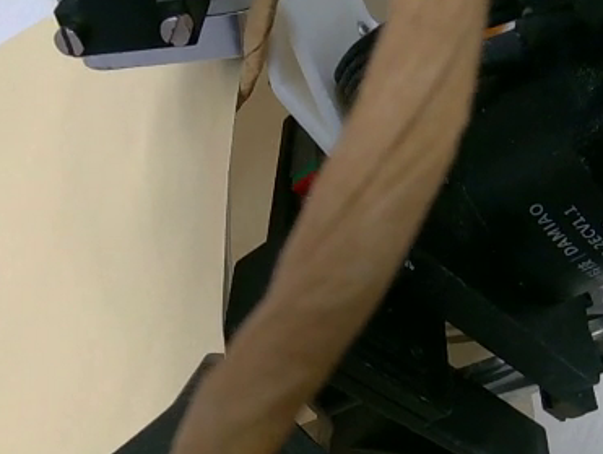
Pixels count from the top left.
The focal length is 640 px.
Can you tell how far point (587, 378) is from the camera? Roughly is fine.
That's 15 cm.

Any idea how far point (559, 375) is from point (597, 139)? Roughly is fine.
Approximately 6 cm.

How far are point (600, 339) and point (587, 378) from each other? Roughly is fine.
It comes to 4 cm.

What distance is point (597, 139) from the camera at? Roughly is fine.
12 cm.

